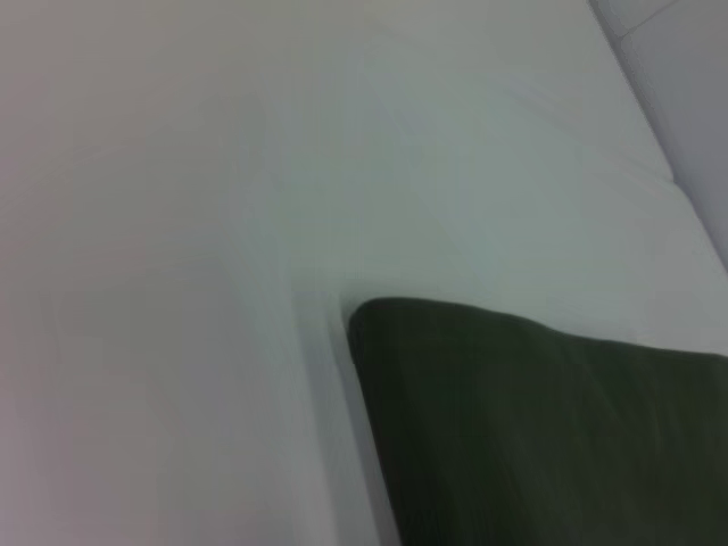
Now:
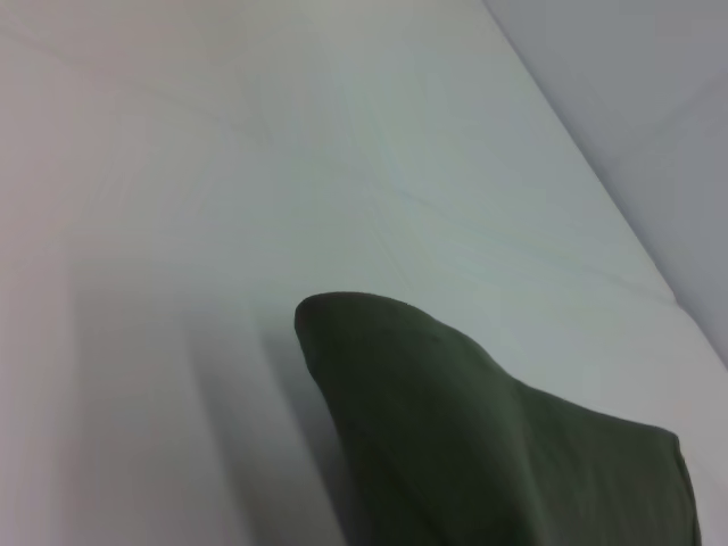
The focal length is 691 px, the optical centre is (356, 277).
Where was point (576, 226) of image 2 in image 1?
[580, 89]
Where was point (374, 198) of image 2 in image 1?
[359, 31]
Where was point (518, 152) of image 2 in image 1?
[526, 0]
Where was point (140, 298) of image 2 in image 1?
[60, 116]
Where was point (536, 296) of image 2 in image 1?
[530, 159]
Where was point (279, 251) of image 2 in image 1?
[240, 80]
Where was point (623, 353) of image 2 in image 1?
[614, 226]
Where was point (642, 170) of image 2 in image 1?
[656, 32]
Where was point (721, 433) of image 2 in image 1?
[702, 314]
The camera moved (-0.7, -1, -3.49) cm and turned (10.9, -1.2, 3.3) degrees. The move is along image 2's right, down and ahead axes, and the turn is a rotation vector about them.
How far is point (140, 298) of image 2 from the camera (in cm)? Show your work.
Match in image 1: (60, 116)
Lens distortion: small
Without the rotation = (60, 116) rotated by (-10.9, 1.2, -3.3) degrees = (79, 267)
Disparity in x = 79 − 140 = -61 px
Pixels from centre = 79 − 356 = -277 px
Depth = (focal length × move right − pixels from centre × move ahead) / disparity = (691 × (-0.7) − (-277) × (-3.49)) / (-61) = (-483.7 − 966.73) / (-61) = -1450.43 / (-61) = 23.8 cm
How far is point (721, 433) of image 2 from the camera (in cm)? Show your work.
Match in image 1: (702, 314)
Lens distortion: small
Without the rotation = (702, 314) rotated by (-10.9, 1.2, -3.3) degrees = (735, 428)
Disparity in x = 735 − 721 = 14 px
Pixels from centre = 735 − 356 = 379 px
Depth = (focal length × move right − pixels from centre × move ahead) / disparity = (691 × (-0.7) − 379 × (-3.49)) / 14 = (-483.7 − (-1322.71)) / 14 = 839.01 / 14 = 59.9 cm
